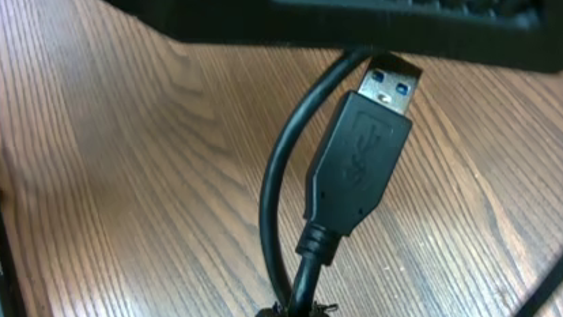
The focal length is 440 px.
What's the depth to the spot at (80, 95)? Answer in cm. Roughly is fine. 41 centimetres
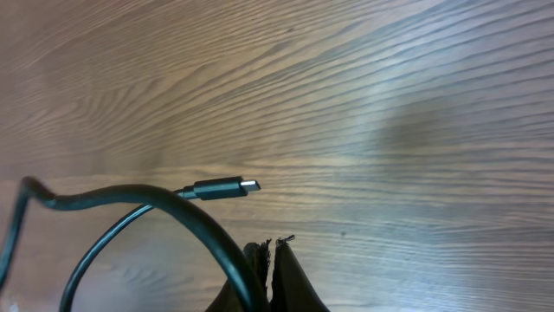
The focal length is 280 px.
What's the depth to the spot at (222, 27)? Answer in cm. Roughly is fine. 31 centimetres
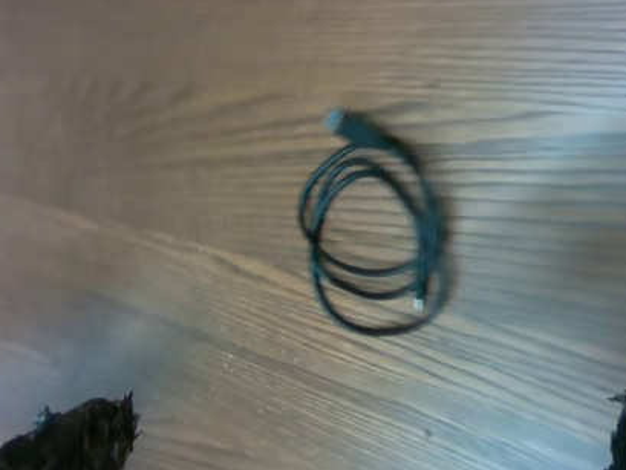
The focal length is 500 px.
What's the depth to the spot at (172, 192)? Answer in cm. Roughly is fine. 41 centimetres
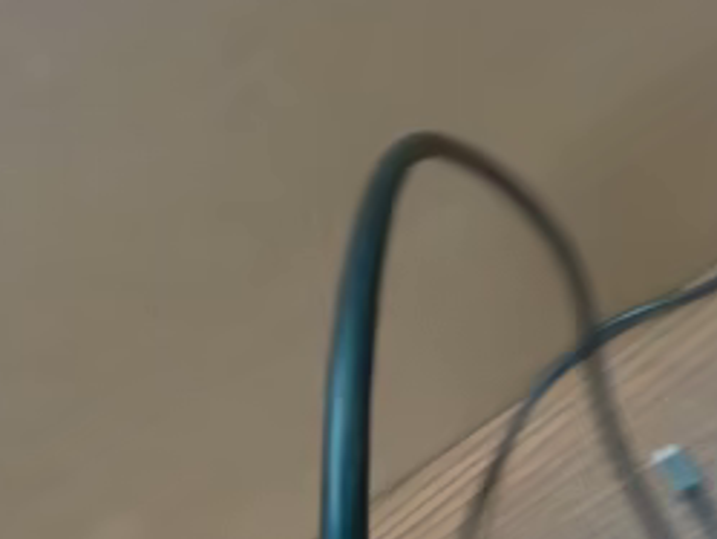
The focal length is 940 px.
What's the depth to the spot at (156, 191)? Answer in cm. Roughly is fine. 41 centimetres
